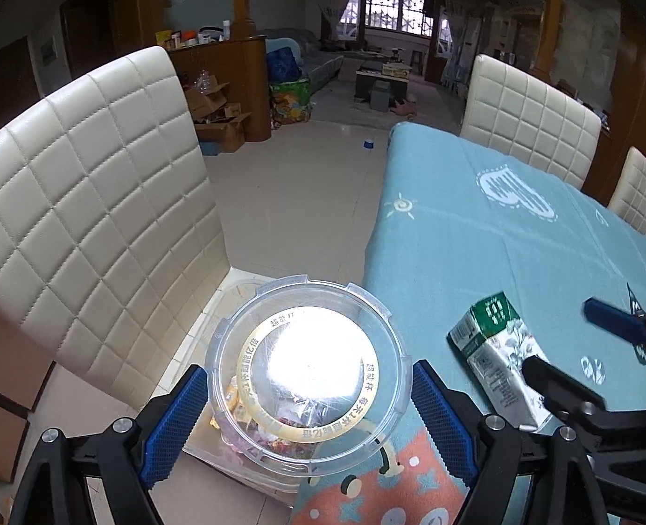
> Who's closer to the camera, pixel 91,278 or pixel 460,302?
pixel 460,302
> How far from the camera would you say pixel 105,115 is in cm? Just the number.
24.3
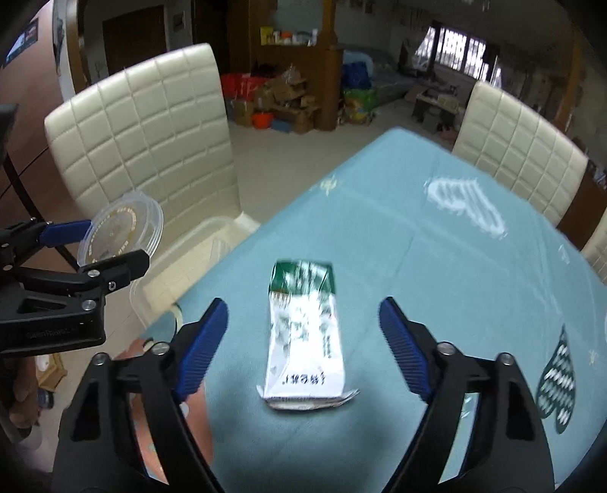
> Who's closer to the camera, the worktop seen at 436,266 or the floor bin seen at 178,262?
worktop
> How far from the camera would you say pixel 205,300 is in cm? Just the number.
19.7
